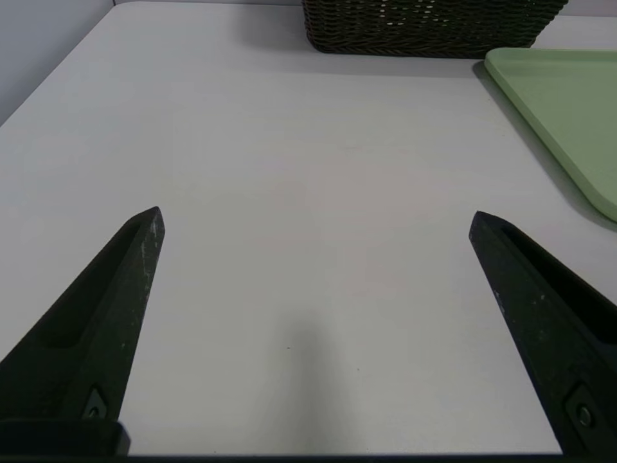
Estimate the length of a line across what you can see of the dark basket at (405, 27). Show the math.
True size: about 23.6 cm
Edge pixels: (306, 29), (542, 29)
Size in the image = 542 - 306 = 236 px
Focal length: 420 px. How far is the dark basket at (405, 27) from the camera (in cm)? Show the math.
Depth = focal length * true size / size in the image = 420 * 23.6 / 236 = 42.0 cm
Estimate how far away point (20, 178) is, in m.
0.278
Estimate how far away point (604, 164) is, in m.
0.296
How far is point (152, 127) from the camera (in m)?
0.326
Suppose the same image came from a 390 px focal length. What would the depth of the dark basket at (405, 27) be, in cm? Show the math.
Depth = focal length * true size / size in the image = 390 * 23.6 / 236 = 39.0 cm
